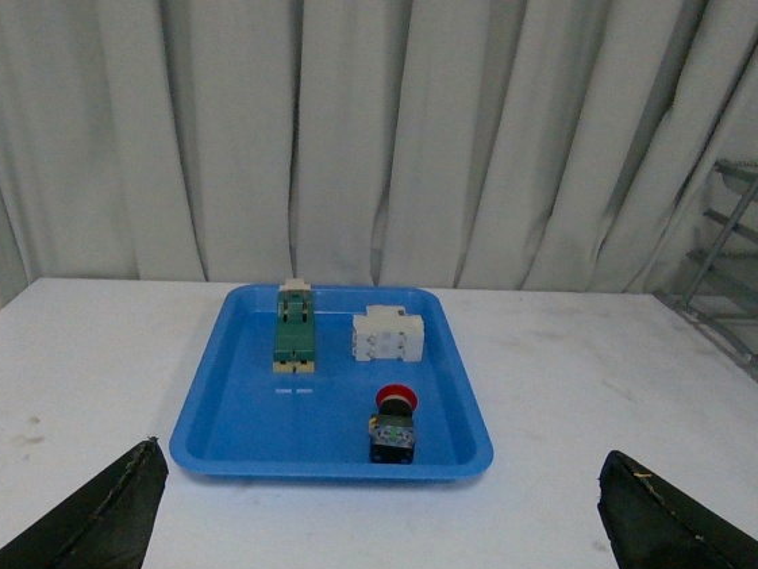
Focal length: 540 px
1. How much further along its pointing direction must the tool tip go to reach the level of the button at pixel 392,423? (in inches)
11.1 in
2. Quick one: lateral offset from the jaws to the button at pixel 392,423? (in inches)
Right: 1.9 in
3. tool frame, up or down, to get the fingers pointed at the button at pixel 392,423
Down
